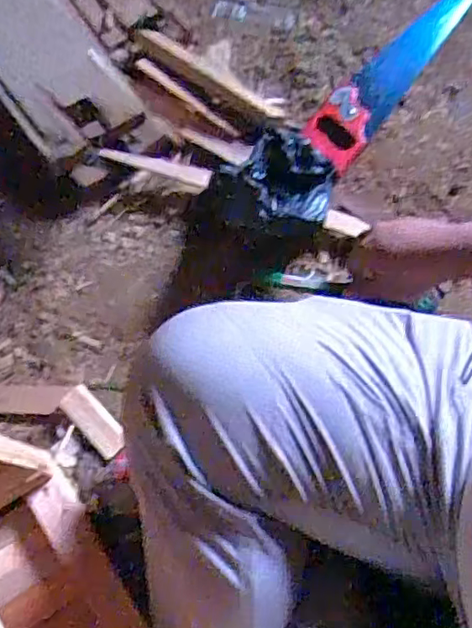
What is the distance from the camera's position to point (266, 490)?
0.469 metres

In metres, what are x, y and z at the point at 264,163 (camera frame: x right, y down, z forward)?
(0.038, -0.198, 0.789)

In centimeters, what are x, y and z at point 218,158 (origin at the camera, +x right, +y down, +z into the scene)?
(-2.4, -22.5, 87.4)

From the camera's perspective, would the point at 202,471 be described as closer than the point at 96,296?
Yes

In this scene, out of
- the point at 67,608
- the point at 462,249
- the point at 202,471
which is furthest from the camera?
the point at 67,608

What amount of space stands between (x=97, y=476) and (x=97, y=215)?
0.368 m

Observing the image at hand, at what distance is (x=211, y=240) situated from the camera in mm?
805

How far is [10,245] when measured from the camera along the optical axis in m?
0.840

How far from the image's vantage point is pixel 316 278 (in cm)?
81.0

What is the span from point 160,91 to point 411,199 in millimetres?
396

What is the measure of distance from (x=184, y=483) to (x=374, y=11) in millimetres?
891

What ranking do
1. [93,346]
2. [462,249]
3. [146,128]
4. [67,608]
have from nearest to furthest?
[462,249] → [67,608] → [93,346] → [146,128]

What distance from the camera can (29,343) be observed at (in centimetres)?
78.5

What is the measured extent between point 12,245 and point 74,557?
0.431 m

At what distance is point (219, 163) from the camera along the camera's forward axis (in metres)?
0.870

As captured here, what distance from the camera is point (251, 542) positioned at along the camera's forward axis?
48.0 cm

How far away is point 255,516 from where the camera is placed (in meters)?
0.475

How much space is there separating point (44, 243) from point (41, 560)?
0.423 meters

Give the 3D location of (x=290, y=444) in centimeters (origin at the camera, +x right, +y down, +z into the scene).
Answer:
(4.4, 10.6, 46.8)

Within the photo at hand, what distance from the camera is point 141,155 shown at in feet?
2.781

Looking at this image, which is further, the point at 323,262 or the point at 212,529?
the point at 323,262

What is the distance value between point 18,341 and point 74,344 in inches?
2.92

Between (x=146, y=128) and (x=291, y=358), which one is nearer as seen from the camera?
(x=291, y=358)
